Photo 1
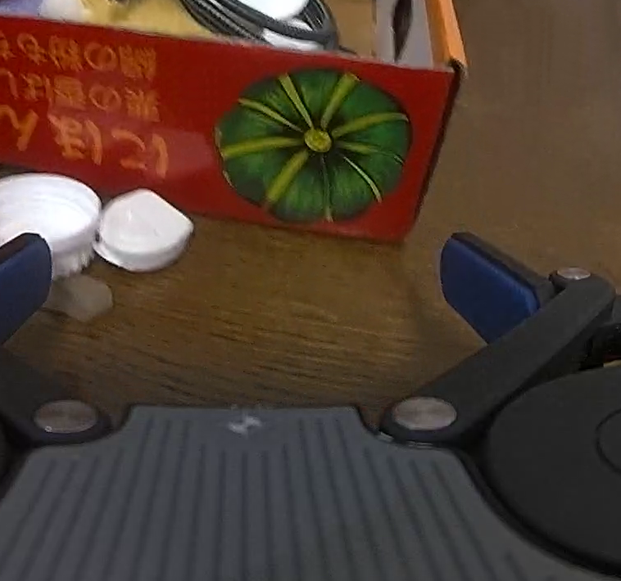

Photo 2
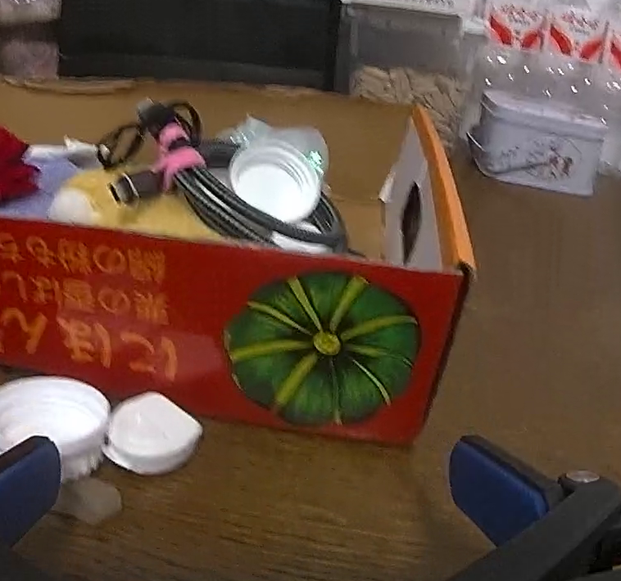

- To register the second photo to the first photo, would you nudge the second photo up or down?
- up
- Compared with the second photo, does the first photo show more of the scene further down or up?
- down
